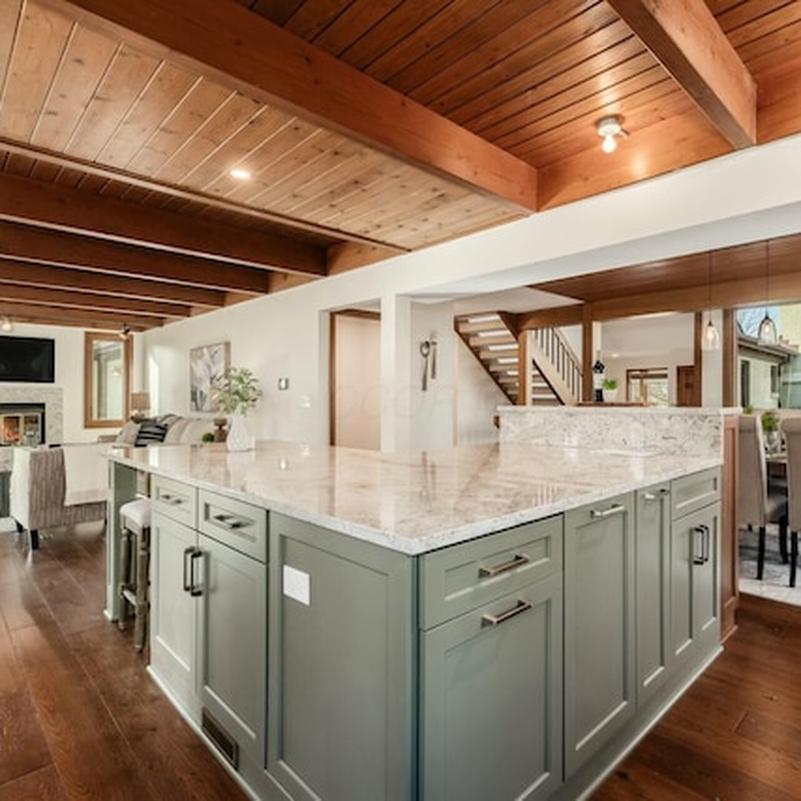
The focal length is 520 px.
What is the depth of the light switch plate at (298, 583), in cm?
140.4
